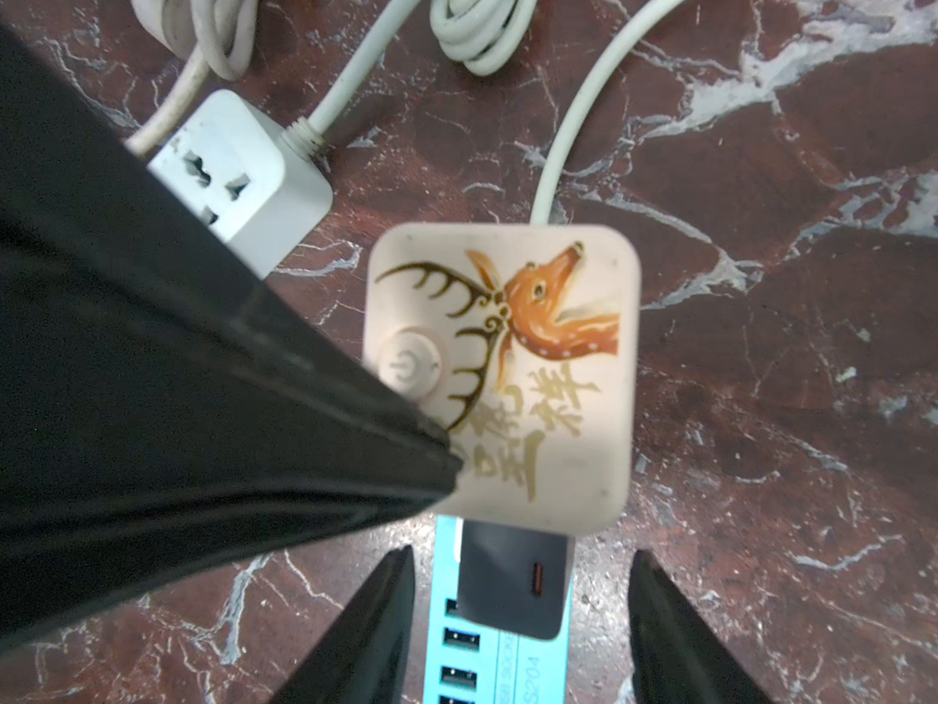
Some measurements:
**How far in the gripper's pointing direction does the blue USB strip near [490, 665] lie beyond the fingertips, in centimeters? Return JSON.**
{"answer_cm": 1.4}

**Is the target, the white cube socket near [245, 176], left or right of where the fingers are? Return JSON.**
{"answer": "left"}

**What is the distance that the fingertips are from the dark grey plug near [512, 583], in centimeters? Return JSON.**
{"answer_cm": 1.0}

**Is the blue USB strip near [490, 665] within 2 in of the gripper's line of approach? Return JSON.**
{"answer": false}

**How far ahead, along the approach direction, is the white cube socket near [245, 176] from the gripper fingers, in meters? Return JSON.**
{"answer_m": 0.106}

